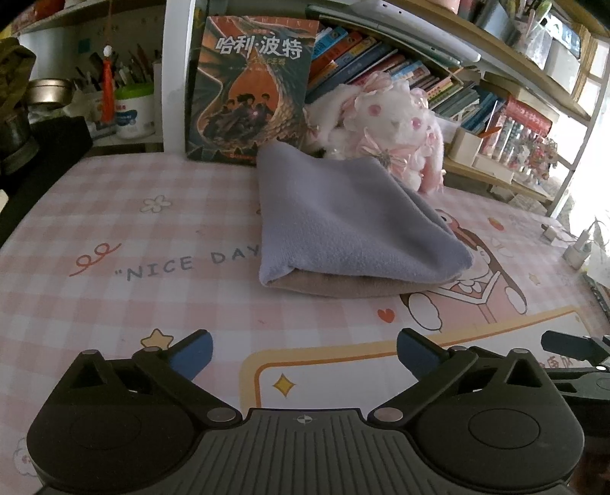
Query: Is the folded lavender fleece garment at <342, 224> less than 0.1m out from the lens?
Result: No
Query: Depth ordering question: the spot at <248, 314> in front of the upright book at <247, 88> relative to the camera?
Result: Yes
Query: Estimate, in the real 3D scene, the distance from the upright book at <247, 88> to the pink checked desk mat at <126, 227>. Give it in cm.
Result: About 24.4cm apart.
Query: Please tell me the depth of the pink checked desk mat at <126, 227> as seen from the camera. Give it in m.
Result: Its depth is about 0.263m.
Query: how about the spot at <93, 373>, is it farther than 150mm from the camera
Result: No
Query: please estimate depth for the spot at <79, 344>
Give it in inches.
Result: 6.4in from the camera.
